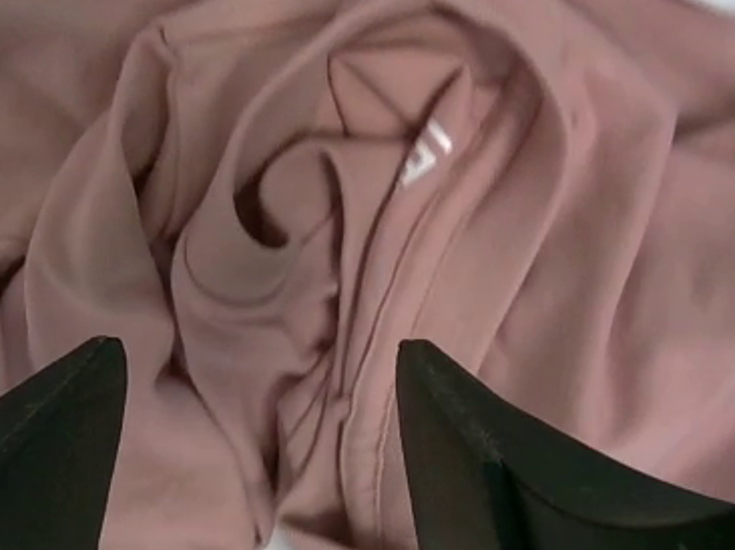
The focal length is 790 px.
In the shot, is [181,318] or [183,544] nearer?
[181,318]

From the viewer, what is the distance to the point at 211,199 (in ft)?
0.526

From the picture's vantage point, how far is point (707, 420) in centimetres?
19.4

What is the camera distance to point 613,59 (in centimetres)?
18.3

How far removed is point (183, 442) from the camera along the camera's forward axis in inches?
7.62

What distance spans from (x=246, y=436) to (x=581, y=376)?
0.271ft

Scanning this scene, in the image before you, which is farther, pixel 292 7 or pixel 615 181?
pixel 615 181

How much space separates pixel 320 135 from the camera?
0.171 m

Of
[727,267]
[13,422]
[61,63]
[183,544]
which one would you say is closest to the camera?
[13,422]

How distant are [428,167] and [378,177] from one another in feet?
0.037

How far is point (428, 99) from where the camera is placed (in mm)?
176

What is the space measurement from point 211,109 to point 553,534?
0.394ft

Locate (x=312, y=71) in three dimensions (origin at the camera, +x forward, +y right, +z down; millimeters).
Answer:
(165, -12, -43)

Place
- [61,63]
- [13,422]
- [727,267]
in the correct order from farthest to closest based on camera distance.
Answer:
[727,267] → [61,63] → [13,422]

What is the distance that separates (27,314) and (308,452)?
77mm

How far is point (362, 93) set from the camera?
172mm

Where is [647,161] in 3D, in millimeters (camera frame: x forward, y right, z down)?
(186, 63, -26)

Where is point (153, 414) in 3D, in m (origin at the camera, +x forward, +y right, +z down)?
(0.188, -0.053, 0.034)

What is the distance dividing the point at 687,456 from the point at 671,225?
6.3 cm

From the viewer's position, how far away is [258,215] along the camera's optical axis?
0.172 m

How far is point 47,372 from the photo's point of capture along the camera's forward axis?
12.0 cm

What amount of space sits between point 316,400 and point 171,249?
0.055m
